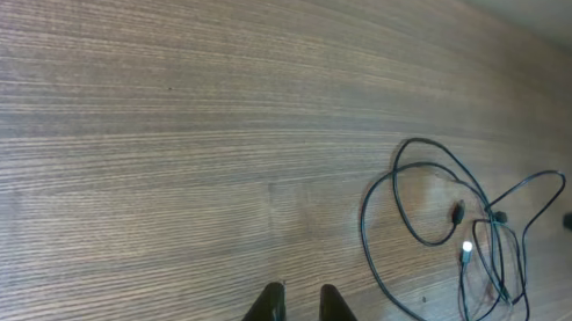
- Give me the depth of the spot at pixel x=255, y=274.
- ~11.2 inches
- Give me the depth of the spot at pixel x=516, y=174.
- ~21.9 inches
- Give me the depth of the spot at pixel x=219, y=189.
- ~11.3 inches
